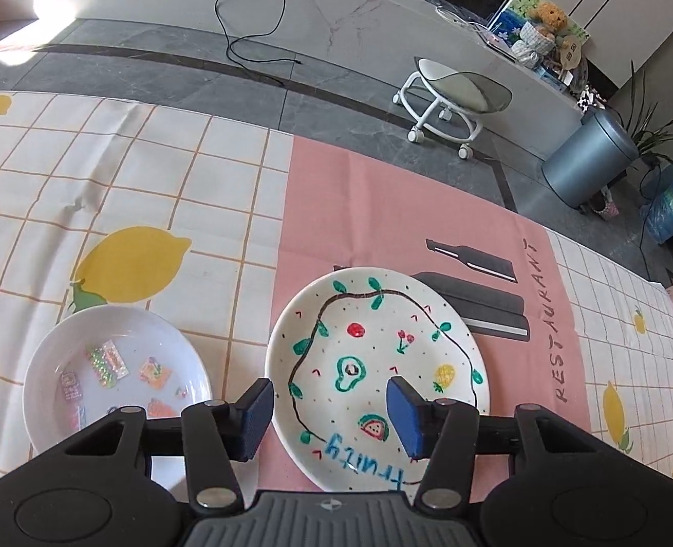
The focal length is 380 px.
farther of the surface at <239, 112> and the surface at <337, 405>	surface at <239, 112>
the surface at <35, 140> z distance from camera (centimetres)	20.1
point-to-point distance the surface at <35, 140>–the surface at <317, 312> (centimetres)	23.9
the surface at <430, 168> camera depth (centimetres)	102.7
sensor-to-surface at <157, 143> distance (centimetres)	23.8
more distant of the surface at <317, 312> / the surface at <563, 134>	surface at <563, 134>
